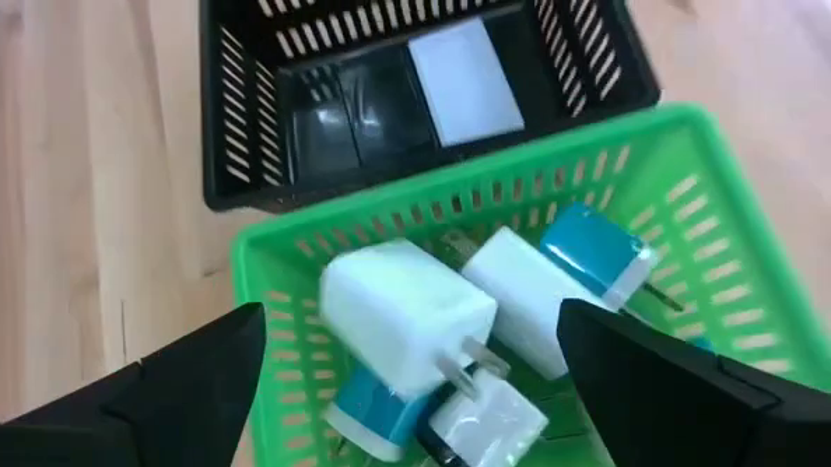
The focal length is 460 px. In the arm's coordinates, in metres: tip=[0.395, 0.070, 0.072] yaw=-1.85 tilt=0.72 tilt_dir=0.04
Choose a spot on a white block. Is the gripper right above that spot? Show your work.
White block: pixel (405, 320)
Spot straight below the gripper: (446, 343)
Gap right in the image ~ -0.013 m
Gap up in the image ~ 0.007 m
Image right, in the arm's axes = (cos(yaw), sin(yaw)) = (cos(-1.85), sin(-1.85)) = (-0.276, -0.961)
Image up, in the arm's axes = (-sin(yaw), cos(yaw)) = (0.961, -0.276)
Move = gap right * image right + gap up * image up = -0.013 * (-0.276, -0.961) + 0.007 * (0.961, -0.276) = (0.010, 0.011) m
Target = tip + move = (0.395, 0.070) + (0.010, 0.011) = (0.405, 0.081) m
Distance to move = sqrt(0.010**2 + 0.011**2) = 0.015 m
Lined up (within 0.02 m)? 0.015 < 0.02, so yes
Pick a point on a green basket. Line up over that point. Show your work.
Green basket: pixel (663, 167)
Spot straight below the gripper: (446, 343)
Gap right in the image ~ 0.071 m
Gap up in the image ~ 0.053 m
Image right, in the arm's axes = (cos(yaw), sin(yaw)) = (cos(-1.85), sin(-1.85)) = (-0.276, -0.961)
Image up, in the arm's axes = (-sin(yaw), cos(yaw)) = (0.961, -0.276)
Move = gap right * image right + gap up * image up = 0.071 * (-0.276, -0.961) + 0.053 * (0.961, -0.276) = (0.031, -0.083) m
Target = tip + move = (0.395, 0.070) + (0.031, -0.083) = (0.426, -0.013) m
Distance to move = sqrt(0.031**2 + (-0.083)**2) = 0.089 m
Lined up already (within 0.02 m)? 0.089 >= 0.02, so no
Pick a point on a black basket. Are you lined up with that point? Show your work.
Black basket: pixel (286, 126)
Spot straight below the gripper: (446, 343)
Gap right in the image ~ -0.078 m
Gap up in the image ~ 0.110 m
Image right, in the arm's axes = (cos(yaw), sin(yaw)) = (cos(-1.85), sin(-1.85)) = (-0.276, -0.961)
Image up, in the arm's axes = (-sin(yaw), cos(yaw)) = (0.961, -0.276)
Move = gap right * image right + gap up * image up = -0.078 * (-0.276, -0.961) + 0.110 * (0.961, -0.276) = (0.127, 0.045) m
Target = tip + move = (0.395, 0.070) + (0.127, 0.045) = (0.522, 0.115) m
Distance to move = sqrt(0.127**2 + 0.045**2) = 0.135 m
Lined up (within 0.02 m)? 0.135 >= 0.02, so no
